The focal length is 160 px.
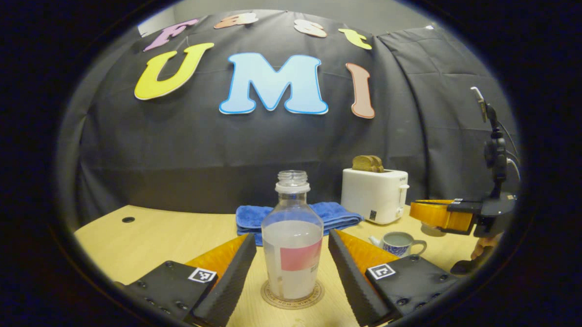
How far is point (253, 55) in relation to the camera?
477 millimetres

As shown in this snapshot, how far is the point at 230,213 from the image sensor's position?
494 millimetres

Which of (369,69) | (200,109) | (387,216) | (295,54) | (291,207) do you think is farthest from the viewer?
(369,69)

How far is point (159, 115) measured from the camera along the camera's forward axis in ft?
1.34

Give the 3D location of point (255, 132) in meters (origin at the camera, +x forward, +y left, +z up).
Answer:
(0.491, 0.114, 0.115)

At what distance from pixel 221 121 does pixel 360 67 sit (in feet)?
2.34

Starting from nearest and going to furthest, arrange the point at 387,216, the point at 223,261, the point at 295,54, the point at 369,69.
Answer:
1. the point at 223,261
2. the point at 387,216
3. the point at 295,54
4. the point at 369,69

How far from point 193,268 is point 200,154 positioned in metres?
0.47

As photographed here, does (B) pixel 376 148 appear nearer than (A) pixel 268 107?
No

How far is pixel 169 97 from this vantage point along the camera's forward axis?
41.5 cm

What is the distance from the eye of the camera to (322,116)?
0.54 metres

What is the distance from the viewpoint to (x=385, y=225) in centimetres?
38.0

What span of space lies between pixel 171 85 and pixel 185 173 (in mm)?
411

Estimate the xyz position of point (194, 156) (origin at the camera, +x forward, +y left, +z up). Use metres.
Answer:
(0.451, 0.323, 0.027)

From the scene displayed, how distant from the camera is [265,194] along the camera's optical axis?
50.6 cm

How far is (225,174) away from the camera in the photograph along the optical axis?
1.561 feet

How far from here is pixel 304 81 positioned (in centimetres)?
51.9

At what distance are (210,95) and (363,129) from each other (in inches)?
23.83

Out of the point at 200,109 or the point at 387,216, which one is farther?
the point at 200,109

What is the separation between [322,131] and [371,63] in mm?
601

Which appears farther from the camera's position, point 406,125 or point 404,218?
point 406,125

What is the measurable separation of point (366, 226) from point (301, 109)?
1.590 feet

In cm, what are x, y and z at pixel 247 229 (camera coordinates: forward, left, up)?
(35.5, 11.2, -19.2)
